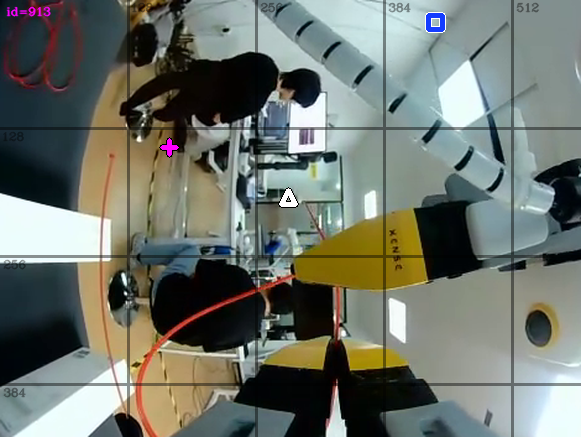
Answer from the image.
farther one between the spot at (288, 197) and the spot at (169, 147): The spot at (288, 197)
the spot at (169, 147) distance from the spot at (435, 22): 2.86 metres
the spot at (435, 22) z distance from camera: 1.77 metres
